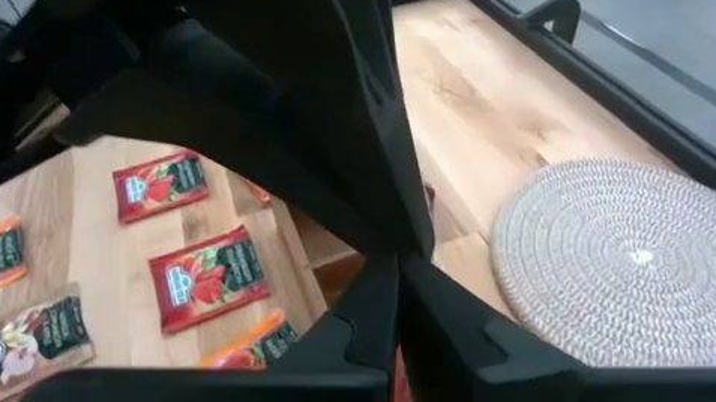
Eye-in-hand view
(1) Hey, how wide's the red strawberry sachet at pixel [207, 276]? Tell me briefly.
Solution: Just about 2.9 in.
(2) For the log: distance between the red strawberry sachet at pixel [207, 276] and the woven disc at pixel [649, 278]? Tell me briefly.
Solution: Close to 12.0 in.
